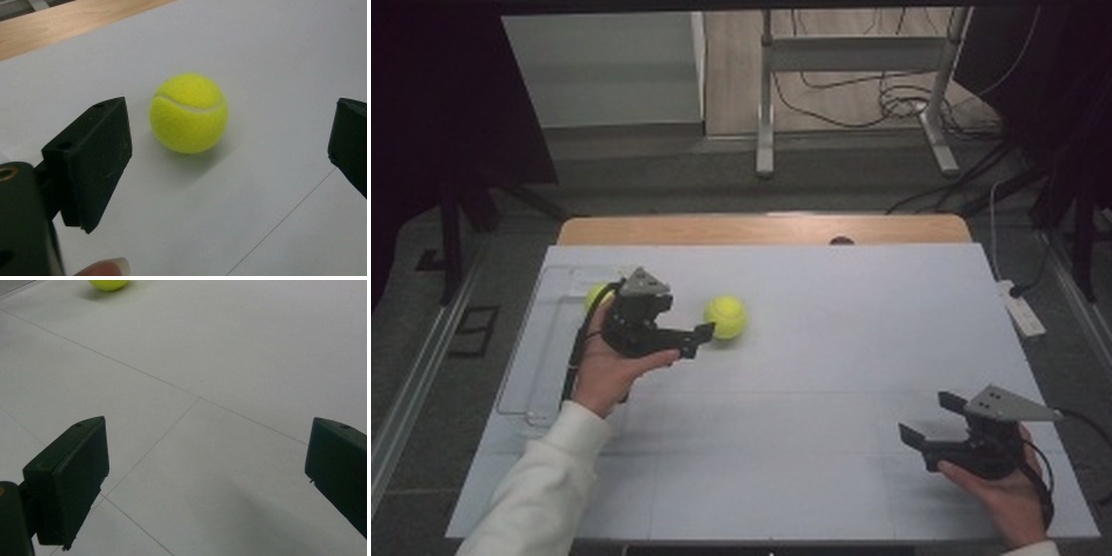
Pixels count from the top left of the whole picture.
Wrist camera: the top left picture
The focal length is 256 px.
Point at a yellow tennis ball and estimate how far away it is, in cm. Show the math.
Location: (189, 112)
Opposite edges: (189, 73), (189, 153)
Apparent size = 153 - 73 = 80 px
Actual size ≈ 6.3 cm
Distance from the camera = focal length × actual size / apparent size = 256 × 6.3 / 80 = 20.2 cm
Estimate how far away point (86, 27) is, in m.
0.34
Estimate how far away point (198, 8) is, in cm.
35.5
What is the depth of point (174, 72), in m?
0.28
